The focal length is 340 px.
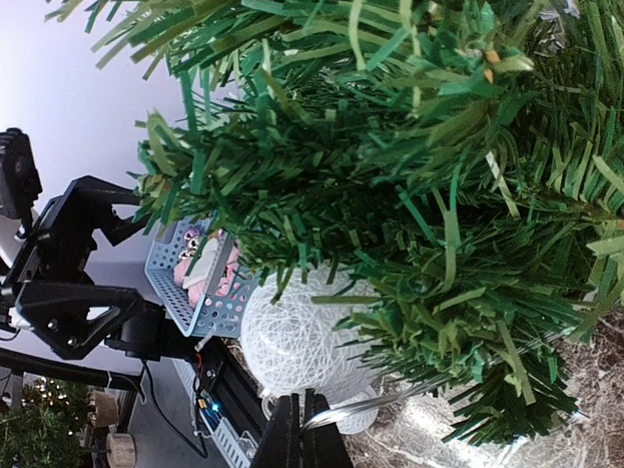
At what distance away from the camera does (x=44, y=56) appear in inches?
16.65

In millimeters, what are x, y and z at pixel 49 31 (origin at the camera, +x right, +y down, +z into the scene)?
(-466, -364, 412)

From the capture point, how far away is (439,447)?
0.223m

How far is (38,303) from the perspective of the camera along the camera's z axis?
152 millimetres

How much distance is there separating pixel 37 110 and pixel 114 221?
1.410ft

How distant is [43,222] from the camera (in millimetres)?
203

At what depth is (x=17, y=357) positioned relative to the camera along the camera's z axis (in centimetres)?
49.4

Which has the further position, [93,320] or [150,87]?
[150,87]

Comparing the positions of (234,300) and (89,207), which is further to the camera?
(234,300)

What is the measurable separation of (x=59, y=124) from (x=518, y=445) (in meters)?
0.754

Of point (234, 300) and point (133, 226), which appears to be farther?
point (234, 300)

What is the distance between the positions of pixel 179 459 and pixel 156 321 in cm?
26.4

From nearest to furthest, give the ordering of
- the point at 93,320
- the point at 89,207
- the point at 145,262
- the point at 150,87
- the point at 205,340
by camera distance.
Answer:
the point at 93,320
the point at 89,207
the point at 205,340
the point at 150,87
the point at 145,262

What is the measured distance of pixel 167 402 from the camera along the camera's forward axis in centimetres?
55.7

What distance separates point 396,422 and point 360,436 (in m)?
0.041

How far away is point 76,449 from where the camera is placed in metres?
0.521

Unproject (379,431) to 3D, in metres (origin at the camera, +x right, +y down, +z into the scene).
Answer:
(0.061, 0.174, 0.266)

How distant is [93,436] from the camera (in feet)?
2.150

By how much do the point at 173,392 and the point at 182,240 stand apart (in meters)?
0.292

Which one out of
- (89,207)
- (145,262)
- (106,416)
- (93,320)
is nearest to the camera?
(93,320)

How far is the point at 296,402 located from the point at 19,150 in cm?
21.6

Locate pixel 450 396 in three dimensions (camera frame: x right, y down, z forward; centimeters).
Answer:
(10.8, 12.5, 23.1)

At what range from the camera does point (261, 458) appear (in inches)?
2.41
